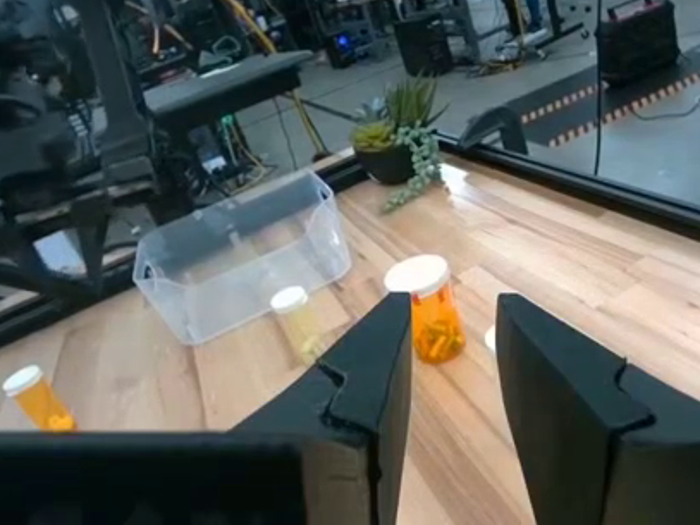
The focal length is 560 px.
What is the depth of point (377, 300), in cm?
50.5
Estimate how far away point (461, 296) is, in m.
0.471
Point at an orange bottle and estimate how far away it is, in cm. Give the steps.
Position in the image: (417, 276)
Endpoints: (409, 258), (453, 355)
Size in pixels = sqrt((453 - 409)**2 + (355 - 258)**2) = 107 px
Physical size ~ 7.7 cm
Depth = focal length * physical size / size in pixels = 560 * 7.7 / 107 = 40.3 cm
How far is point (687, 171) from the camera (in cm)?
234.0
